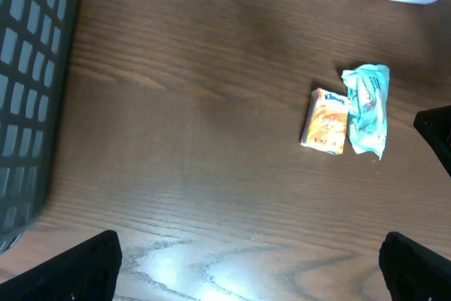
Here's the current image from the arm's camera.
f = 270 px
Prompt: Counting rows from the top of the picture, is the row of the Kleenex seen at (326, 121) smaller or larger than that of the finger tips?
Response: The row number is smaller for the Kleenex seen at (326, 121).

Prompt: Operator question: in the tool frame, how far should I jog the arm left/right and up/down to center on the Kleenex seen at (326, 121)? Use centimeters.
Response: Go 9.4 centimeters to the right and 4.2 centimeters down.

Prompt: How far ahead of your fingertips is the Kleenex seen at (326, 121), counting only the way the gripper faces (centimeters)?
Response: 24.5 centimeters more.

